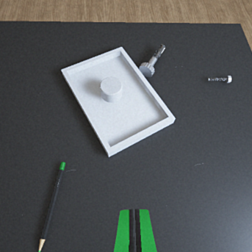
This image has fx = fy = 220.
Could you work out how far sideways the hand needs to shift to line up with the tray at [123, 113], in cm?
From here, 1.4 cm to the left.
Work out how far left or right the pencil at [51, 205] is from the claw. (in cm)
Close to 11.2 cm to the left.
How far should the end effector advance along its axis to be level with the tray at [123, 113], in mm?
About 277 mm.
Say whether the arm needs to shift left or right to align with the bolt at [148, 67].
It's right for the bolt at [148, 67].
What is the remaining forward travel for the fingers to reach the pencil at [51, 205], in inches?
Estimated 6.4 in.
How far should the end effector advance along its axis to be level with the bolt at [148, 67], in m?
It's 0.321 m.
